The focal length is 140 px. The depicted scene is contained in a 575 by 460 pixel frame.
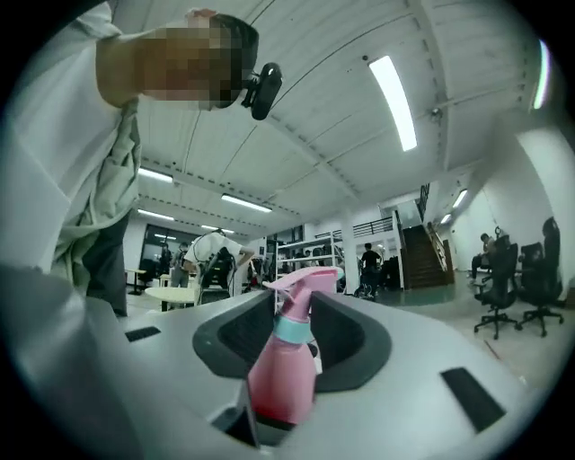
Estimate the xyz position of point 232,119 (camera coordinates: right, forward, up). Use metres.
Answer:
(-0.775, 1.441, 1.403)

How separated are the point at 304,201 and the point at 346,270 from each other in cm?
206.3

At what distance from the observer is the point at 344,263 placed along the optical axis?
3127 millimetres

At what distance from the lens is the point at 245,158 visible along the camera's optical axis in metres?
2.141

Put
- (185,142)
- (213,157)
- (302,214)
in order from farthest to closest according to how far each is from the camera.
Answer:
(302,214) > (213,157) > (185,142)

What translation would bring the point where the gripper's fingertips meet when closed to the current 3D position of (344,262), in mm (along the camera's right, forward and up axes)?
(1310, 3022, -839)

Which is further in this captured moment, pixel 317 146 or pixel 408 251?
pixel 408 251

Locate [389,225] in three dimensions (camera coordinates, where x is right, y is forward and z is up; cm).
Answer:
(352.0, 425.3, 4.2)

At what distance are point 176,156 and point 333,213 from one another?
3.896m

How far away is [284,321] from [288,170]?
262.2cm

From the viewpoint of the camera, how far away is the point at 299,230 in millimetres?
4889

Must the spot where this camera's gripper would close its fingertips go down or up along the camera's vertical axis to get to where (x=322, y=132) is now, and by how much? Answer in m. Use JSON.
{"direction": "up", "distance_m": 1.371}

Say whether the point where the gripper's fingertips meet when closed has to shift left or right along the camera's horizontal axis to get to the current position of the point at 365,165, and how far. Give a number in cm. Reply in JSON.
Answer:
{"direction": "right", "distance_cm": 138.9}

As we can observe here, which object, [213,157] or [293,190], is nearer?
[213,157]

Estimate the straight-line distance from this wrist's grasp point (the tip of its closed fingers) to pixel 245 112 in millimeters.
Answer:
1958

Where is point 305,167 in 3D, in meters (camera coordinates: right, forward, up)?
(0.258, 2.390, 1.085)

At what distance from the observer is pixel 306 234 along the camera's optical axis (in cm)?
465.0

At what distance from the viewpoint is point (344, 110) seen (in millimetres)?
1308

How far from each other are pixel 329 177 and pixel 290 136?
107.9cm

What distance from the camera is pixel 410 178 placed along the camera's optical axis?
2349 millimetres

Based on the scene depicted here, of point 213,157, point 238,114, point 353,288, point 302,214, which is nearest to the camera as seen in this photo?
point 238,114

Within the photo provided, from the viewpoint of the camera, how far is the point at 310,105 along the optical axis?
1.298 metres

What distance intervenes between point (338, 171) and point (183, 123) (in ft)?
8.797

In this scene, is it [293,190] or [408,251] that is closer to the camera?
[293,190]

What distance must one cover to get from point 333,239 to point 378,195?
4.961 ft

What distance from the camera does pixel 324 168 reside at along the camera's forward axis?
2.172 meters

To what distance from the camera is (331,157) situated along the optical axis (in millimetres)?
2112
